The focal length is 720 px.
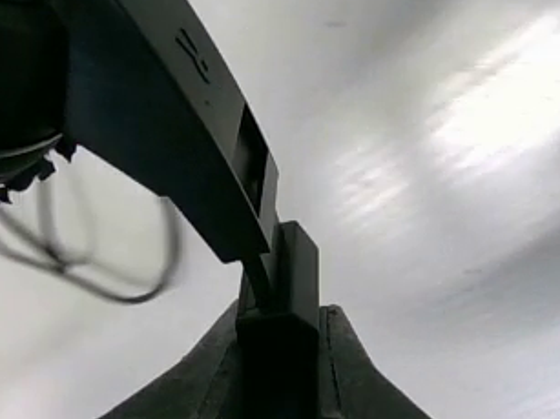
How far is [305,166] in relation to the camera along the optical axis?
0.886 ft

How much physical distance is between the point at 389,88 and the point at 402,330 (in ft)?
0.29

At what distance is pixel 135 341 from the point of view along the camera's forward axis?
0.36 metres

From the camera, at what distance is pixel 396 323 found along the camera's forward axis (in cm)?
26.5

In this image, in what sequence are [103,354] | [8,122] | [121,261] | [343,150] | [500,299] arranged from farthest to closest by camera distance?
[103,354], [121,261], [343,150], [500,299], [8,122]

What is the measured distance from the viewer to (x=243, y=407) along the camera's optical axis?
0.11 metres

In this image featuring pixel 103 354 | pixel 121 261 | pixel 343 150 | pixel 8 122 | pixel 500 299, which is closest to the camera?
pixel 8 122

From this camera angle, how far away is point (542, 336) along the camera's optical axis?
23.2 centimetres

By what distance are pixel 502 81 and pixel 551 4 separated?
1.03 inches

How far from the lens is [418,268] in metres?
0.25

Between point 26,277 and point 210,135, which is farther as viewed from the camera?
point 26,277

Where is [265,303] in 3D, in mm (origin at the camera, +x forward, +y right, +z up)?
(124, -2, -16)

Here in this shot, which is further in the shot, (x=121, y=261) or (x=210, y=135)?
(x=121, y=261)

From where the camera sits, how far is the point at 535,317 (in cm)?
23.2

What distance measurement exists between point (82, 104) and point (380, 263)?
0.18 meters

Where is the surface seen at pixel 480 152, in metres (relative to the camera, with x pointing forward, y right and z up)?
(0.228, 0.065, 0.018)

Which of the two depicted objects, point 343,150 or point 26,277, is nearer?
point 343,150

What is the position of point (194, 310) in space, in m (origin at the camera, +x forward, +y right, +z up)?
(0.330, -0.039, -0.047)

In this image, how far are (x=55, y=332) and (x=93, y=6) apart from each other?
1.126 ft

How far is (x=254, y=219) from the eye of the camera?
0.11m

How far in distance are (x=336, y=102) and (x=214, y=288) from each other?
10.8 centimetres

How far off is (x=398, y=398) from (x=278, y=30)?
0.19 m

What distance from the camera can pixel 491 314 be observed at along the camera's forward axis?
0.24m
